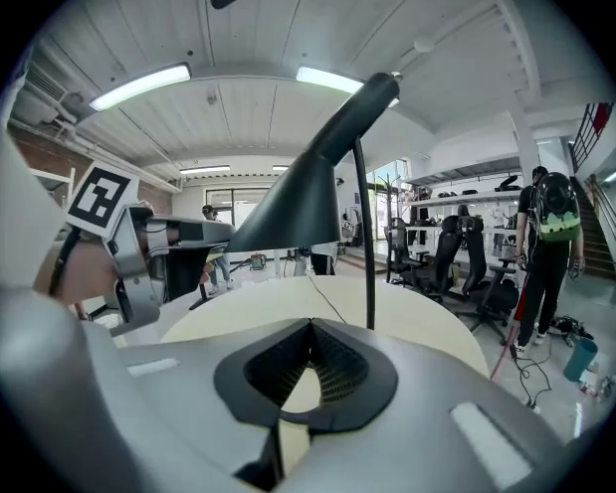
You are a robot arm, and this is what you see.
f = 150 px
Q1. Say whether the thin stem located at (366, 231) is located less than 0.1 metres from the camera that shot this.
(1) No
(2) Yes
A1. 1

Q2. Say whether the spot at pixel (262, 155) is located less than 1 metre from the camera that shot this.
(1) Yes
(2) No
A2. 2

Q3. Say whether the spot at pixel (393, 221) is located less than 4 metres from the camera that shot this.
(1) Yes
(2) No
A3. 1

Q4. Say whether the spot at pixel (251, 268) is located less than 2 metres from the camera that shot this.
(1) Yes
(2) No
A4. 2

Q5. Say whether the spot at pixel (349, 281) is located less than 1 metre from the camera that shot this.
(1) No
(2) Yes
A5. 2

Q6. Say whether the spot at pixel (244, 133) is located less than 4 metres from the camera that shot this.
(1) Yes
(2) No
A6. 1

